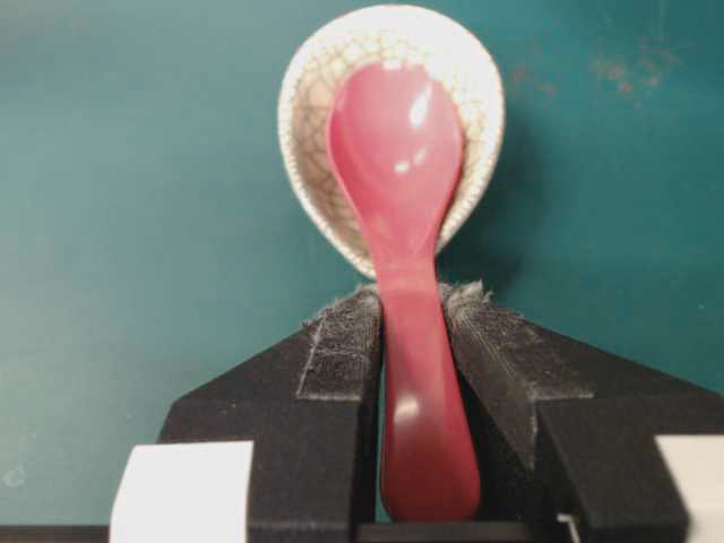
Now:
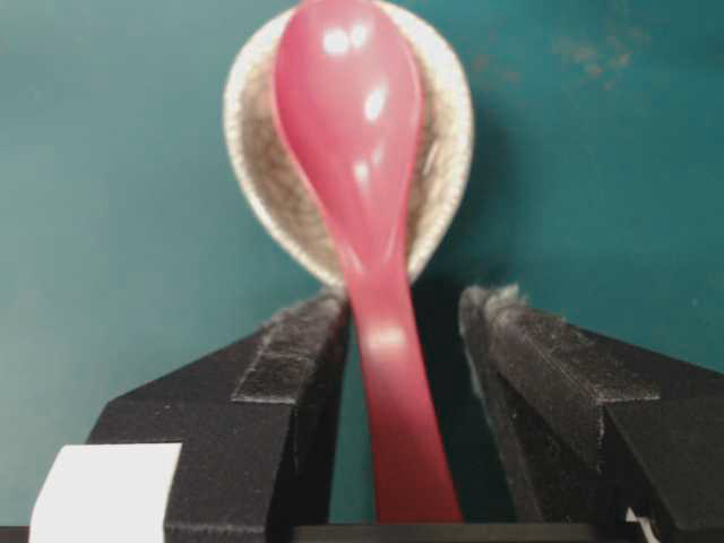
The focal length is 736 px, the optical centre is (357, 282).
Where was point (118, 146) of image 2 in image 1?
[180, 130]
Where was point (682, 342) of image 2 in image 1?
[682, 346]
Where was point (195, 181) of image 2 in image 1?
[247, 166]
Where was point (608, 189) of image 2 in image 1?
[627, 200]
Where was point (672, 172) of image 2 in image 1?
[690, 189]
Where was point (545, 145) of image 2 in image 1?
[572, 155]
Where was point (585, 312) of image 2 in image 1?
[594, 312]
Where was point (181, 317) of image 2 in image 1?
[225, 287]
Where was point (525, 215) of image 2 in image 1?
[547, 219]
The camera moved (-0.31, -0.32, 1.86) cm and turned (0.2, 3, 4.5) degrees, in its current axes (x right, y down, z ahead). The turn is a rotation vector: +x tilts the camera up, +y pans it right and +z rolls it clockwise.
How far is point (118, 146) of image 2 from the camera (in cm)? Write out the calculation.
Same point in image 1: (180, 130)
Lens distortion: small
With the camera's turn undone = (180, 130) rotated by (-0.2, -3, -4.5) degrees = (127, 147)
Shift in x = 127 - 118 = 9 px, too small to triangulate
Depth by eye ≈ 21.7 cm
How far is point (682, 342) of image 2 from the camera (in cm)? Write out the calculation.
Same point in image 1: (682, 346)
Lens distortion: small
With the camera's turn undone = (682, 346) rotated by (-0.2, -3, -4.5) degrees = (641, 324)
Shift in x = 641 - 682 = -41 px
Pixels from centre = 641 - 357 = 284 px
Depth = (focal length · move right - pixels from centre · move ahead) / shift = (736 · (-0.31) - 284 · 1.86) / (-41) = (-228.16 - 528.24) / (-41) = -756.4 / (-41) = 18.4 cm
